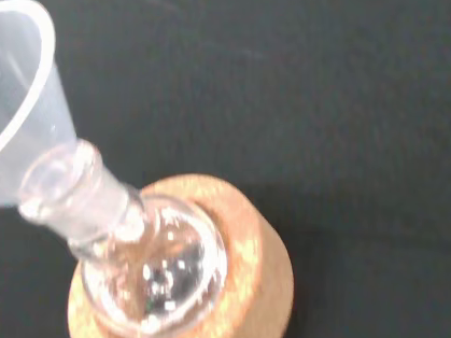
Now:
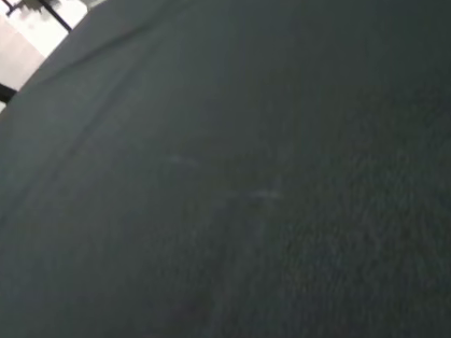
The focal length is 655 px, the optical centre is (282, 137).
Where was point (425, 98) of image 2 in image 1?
[390, 0]
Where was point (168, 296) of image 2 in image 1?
[166, 123]
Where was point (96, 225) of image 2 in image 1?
[77, 48]
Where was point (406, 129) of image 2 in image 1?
[373, 23]
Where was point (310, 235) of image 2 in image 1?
[291, 94]
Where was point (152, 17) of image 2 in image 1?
out of view
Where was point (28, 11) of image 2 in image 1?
out of view
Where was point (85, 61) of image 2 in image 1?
out of view
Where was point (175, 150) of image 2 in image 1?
out of view
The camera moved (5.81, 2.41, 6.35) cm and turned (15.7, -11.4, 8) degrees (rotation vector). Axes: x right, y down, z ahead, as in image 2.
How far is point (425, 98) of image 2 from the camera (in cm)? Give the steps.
Match in image 1: (390, 0)
Lens distortion: small
Corrected for the turn = (390, 0) rotated by (-15.7, 11.4, -8) degrees = (518, 156)
Shift in x = 518 - 425 = 93 px
Pixels from centre = 518 - 282 = 236 px
Depth = (focal length × move right - pixels from centre × move ahead) / shift = (655 × 5.81 - 236 × 6.35) / 93 = (3805.55 - 1498.6) / 93 = 2306.95 / 93 = 24.8 cm
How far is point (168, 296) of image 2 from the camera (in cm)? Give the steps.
Match in image 1: (166, 123)
Lens distortion: small
Corrected for the turn = (166, 123) rotated by (-15.7, 11.4, -8) degrees = (308, 313)
Shift in x = 308 - 168 = 140 px
Pixels from centre = 308 - 282 = 26 px
Depth = (focal length × move right - pixels from centre × move ahead) / shift = (655 × 5.81 - 26 × 6.35) / 140 = (3805.55 - 165.1) / 140 = 3640.45 / 140 = 26.0 cm
